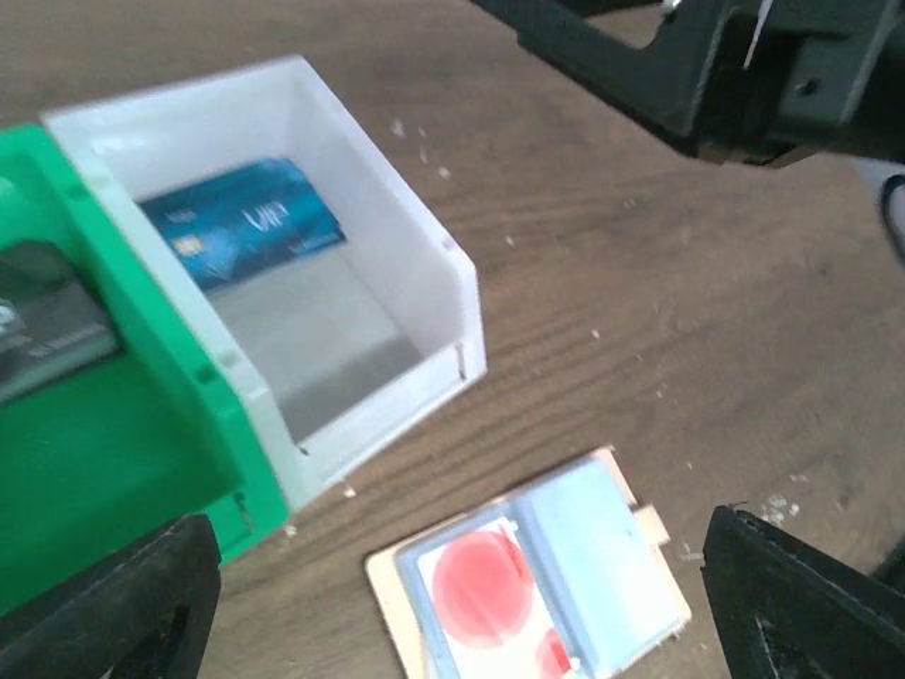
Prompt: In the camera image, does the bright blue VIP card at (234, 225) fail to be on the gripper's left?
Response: no

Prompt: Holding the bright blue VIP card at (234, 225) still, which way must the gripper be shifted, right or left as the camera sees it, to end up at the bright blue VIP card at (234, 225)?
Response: left

